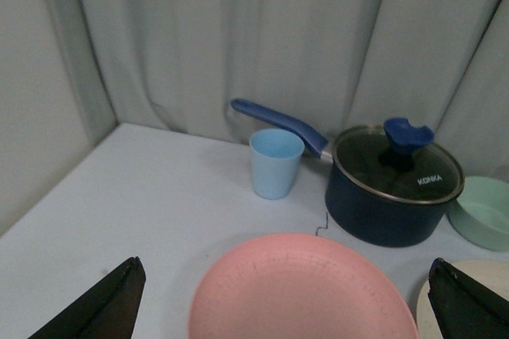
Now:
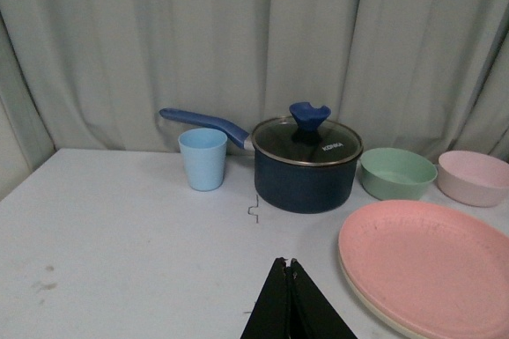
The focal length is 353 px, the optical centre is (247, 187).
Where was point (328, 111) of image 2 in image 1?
[431, 135]
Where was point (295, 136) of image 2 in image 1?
[383, 157]
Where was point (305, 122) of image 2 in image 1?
[400, 146]
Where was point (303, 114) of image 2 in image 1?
[399, 136]
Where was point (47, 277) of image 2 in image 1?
hidden
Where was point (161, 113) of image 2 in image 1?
[233, 104]
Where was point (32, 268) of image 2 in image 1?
[87, 268]
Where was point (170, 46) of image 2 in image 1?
[254, 32]
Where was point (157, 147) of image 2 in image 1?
[221, 135]
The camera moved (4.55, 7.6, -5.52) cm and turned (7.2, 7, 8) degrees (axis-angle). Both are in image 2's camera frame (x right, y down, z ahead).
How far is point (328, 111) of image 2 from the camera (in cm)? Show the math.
Same point in image 1: (431, 135)
Lens distortion: small
Corrected for the turn = (431, 135) rotated by (-7.2, -7, -8) degrees = (372, 161)
Shift in y = 161 - 111 = 50 px
Pixels from centre = 161 - 187 = -26 px
Depth = (focal length * move down - pixels from centre * move ahead) / shift = (353 * 7.6 - (-26) * (-5.52)) / 50 = (2682.8 - 143.52) / 50 = 2539.28 / 50 = 50.8 cm
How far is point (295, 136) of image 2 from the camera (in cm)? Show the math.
Same point in image 1: (383, 157)
Lens distortion: small
Corrected for the turn = (383, 157) rotated by (-7.2, -7, -8) degrees = (333, 187)
Shift in y = 187 - 136 = 51 px
Pixels from centre = 187 - 187 = 0 px
Depth = (focal length * move down - pixels from centre * move ahead) / shift = (353 * 7.6 - 0 * (-5.52)) / 51 = (2682.8 - 0) / 51 = 2682.8 / 51 = 52.6 cm
